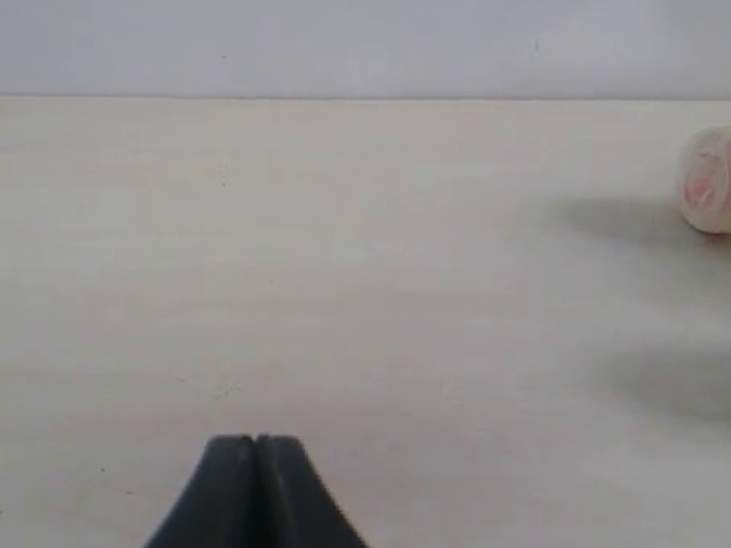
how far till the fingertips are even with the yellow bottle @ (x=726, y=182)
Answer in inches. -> 13.4
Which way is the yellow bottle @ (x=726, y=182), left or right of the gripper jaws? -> right
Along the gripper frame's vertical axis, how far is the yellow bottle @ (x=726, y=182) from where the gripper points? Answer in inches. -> 1.3 down
